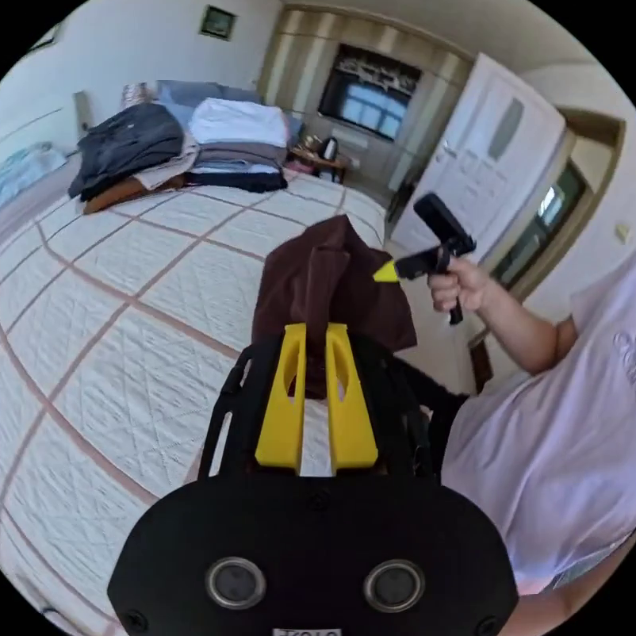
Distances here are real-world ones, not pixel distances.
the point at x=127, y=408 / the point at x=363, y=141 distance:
153.2 in
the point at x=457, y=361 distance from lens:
54.0 in
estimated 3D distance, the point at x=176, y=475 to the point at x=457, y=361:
65.3 in
